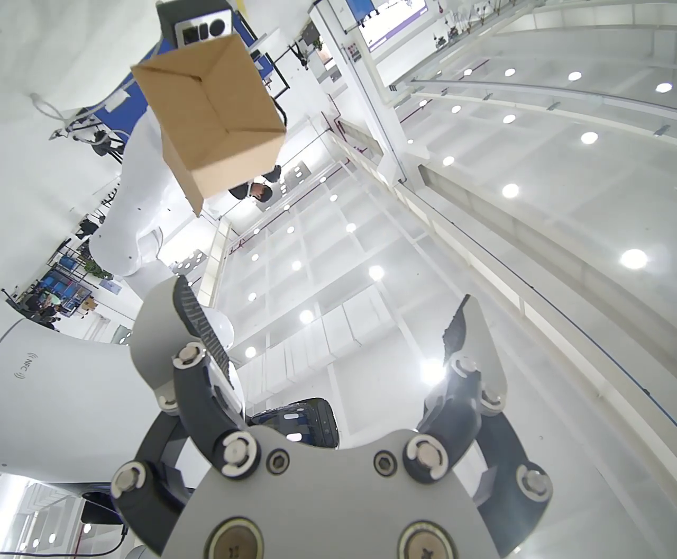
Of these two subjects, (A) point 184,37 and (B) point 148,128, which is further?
(B) point 148,128

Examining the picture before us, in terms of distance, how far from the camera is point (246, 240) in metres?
8.77

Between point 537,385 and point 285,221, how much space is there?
753.0cm

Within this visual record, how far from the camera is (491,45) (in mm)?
5318

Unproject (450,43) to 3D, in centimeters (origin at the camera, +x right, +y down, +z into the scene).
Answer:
(271.1, -544.2, 527.5)

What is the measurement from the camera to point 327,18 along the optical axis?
4547 millimetres

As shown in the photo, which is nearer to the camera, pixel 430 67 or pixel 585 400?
pixel 585 400

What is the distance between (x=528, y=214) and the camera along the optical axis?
3.75m

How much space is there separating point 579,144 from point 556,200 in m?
1.04

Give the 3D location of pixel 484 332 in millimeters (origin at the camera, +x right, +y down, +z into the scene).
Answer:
(61, 18, 99)

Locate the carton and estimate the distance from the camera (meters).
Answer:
(211,121), 0.177 meters

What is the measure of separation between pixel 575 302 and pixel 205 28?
15.172 ft

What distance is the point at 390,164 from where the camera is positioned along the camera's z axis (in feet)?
20.62

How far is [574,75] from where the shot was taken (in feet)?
12.56

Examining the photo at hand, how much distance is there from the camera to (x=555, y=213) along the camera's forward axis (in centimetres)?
349.3

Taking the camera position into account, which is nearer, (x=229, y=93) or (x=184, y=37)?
(x=229, y=93)

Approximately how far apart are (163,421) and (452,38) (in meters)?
8.25

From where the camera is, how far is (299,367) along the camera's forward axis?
18.340 ft
